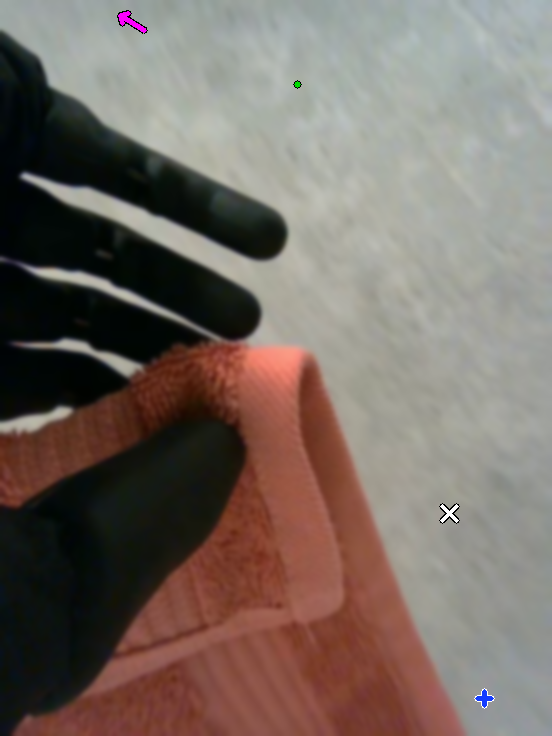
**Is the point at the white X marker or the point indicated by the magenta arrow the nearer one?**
The point at the white X marker

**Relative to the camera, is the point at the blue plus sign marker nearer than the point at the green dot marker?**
Yes

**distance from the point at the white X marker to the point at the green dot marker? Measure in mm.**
Approx. 678 millimetres

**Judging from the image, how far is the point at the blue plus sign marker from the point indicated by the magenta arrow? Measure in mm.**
Approx. 1071 millimetres

